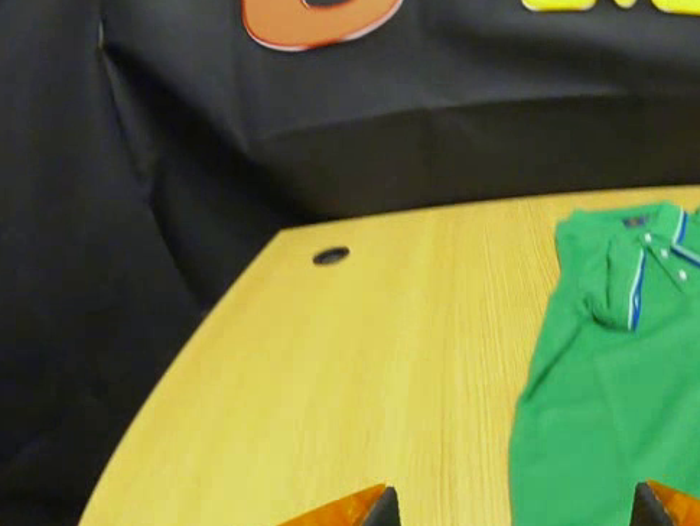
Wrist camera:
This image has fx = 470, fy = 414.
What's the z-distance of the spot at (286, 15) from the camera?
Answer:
Roughly 65.1 centimeters.
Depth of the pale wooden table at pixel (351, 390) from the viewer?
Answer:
Roughly 36.0 centimeters.
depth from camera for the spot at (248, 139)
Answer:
Roughly 74.3 centimeters.
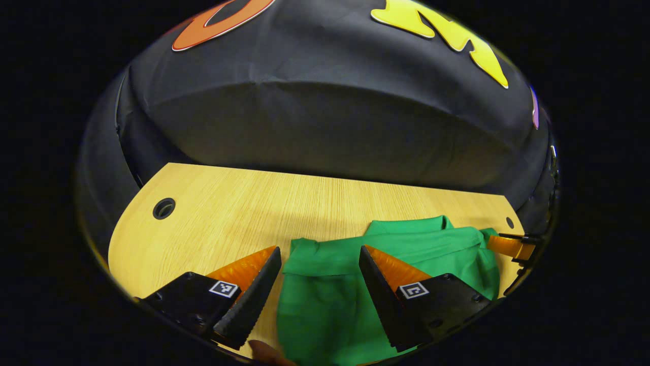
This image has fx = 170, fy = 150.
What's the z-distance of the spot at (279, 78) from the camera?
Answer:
Roughly 17.0 centimeters.
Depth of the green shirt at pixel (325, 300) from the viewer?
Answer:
Roughly 12.2 centimeters.
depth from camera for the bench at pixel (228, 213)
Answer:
Roughly 19.2 centimeters.
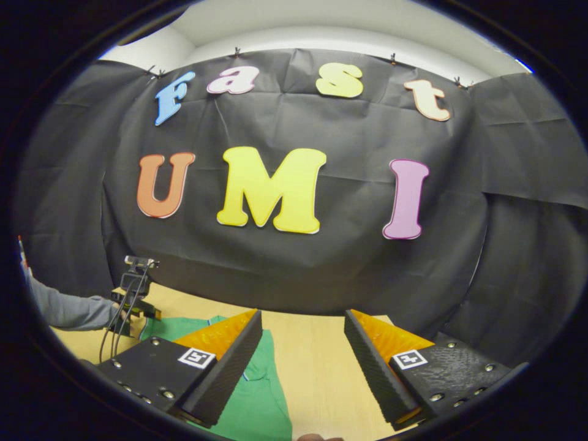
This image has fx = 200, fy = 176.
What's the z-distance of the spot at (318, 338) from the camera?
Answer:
Roughly 49.8 centimeters.
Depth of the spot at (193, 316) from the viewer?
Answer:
Roughly 52.9 centimeters.
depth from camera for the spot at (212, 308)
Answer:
Roughly 60.3 centimeters.
